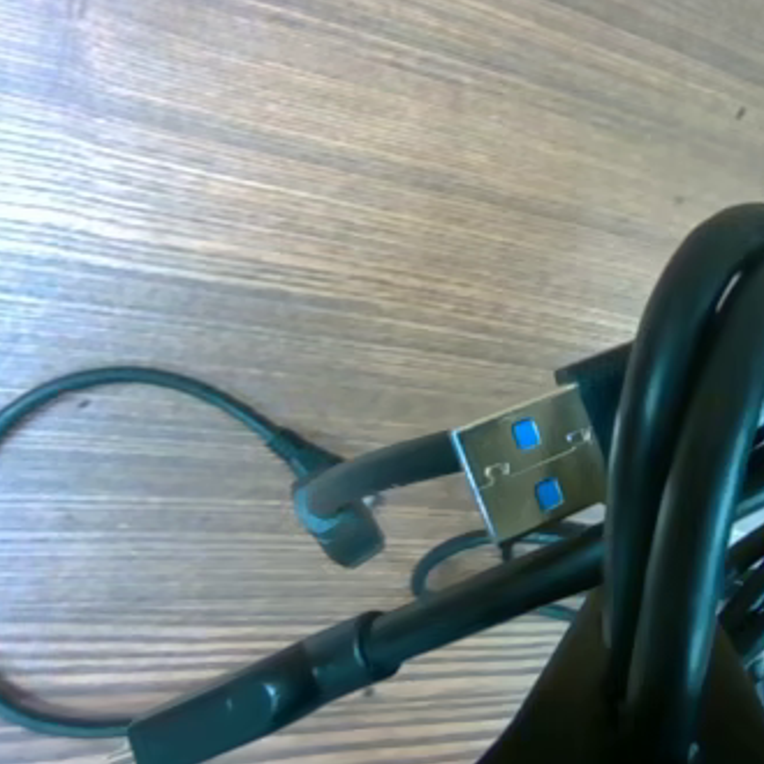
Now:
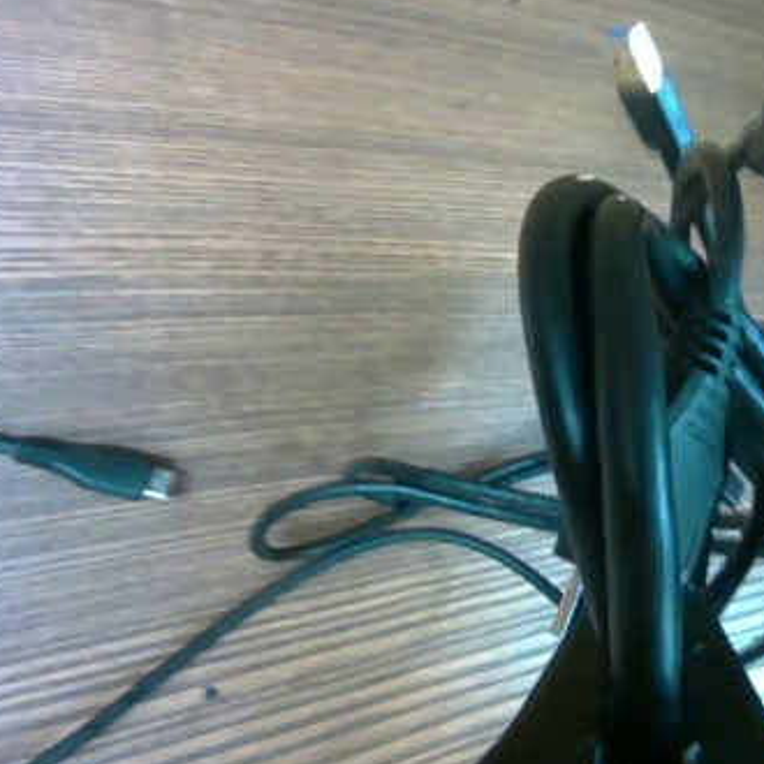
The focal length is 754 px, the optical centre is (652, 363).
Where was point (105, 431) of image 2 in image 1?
[339, 437]
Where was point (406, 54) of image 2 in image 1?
[643, 149]
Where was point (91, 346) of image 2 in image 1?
[345, 361]
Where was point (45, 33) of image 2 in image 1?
[371, 95]
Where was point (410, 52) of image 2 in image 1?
[647, 148]
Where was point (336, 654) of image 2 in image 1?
[477, 681]
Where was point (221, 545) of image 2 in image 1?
[406, 558]
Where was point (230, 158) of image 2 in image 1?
[485, 218]
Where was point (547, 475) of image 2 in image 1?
hidden
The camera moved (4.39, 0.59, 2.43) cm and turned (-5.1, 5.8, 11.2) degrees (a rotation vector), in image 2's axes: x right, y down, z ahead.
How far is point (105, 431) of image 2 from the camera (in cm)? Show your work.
Same point in image 1: (339, 437)
Lens distortion: too large to triangulate
Depth ≈ 25.8 cm
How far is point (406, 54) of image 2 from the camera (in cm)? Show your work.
Same point in image 1: (643, 149)
Lens distortion: small
Without the rotation = (643, 149) rotated by (5.1, -5.8, -11.2) degrees = (515, 86)
Disparity in x = 515 - 406 = 109 px
Pixels from centre = 515 - 652 = -137 px
Depth = (focal length * move right - pixels from centre * move ahead) / disparity = (754 * 4.39 - (-137) * 2.43) / 109 = (3310.06 - (-332.91)) / 109 = 3642.97 / 109 = 33.4 cm
